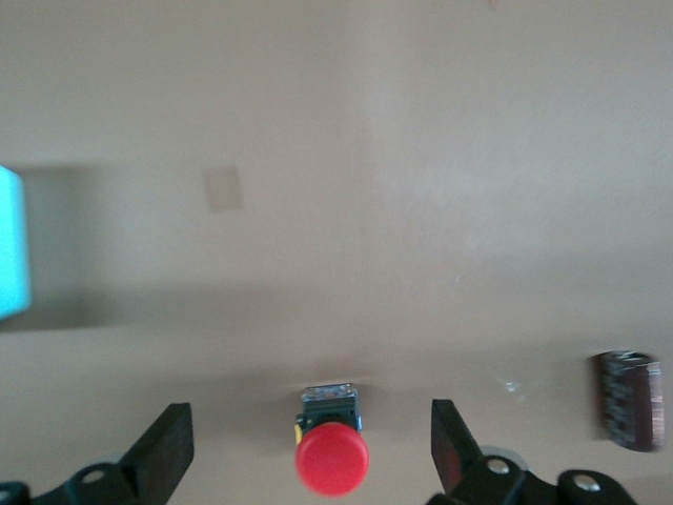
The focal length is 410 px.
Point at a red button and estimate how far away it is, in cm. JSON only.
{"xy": [332, 455], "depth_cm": 21.2}
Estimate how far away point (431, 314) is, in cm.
28.7
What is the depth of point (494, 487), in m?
0.10
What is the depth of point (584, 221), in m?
0.29
